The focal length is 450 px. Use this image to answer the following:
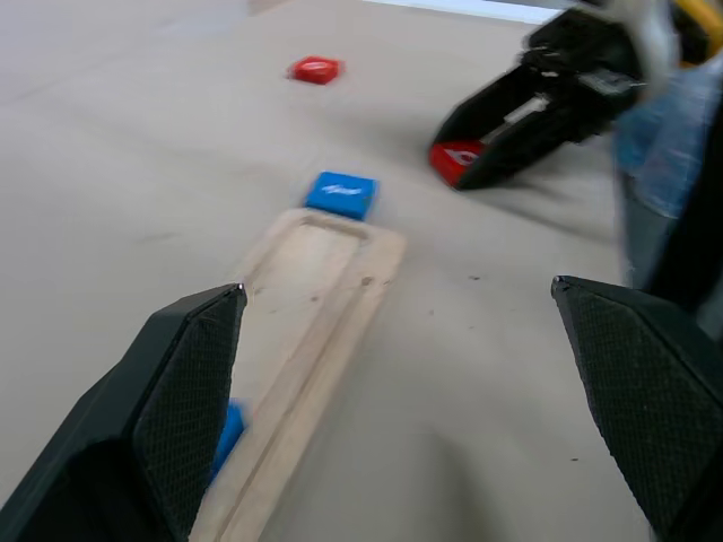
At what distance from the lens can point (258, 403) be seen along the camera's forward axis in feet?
0.458

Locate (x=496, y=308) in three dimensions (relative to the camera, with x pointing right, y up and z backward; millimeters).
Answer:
(53, -15, -177)

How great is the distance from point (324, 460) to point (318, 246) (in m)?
0.094

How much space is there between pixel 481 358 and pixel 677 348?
97mm

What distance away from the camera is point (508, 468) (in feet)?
0.427

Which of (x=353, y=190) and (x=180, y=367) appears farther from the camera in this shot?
(x=353, y=190)

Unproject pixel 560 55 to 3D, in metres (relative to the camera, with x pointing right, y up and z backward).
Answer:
(0.099, 0.108, -0.221)

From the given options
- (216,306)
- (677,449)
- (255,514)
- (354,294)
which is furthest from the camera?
(354,294)

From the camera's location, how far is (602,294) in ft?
0.275

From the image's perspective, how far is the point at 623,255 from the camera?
207 millimetres

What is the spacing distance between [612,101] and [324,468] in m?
0.208

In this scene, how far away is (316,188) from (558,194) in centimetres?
13.1

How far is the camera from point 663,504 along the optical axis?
0.065 meters

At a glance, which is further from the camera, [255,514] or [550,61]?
[550,61]

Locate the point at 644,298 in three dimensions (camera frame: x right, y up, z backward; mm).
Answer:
(50, -5, -77)

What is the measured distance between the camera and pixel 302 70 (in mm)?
334

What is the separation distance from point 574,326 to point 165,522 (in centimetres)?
8.2

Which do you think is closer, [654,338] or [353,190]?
[654,338]

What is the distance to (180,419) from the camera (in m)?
0.067

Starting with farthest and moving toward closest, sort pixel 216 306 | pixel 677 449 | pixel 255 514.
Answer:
pixel 255 514
pixel 216 306
pixel 677 449

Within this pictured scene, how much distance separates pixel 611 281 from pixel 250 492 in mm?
167

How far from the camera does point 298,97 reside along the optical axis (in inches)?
12.37

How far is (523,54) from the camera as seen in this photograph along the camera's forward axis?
0.246m
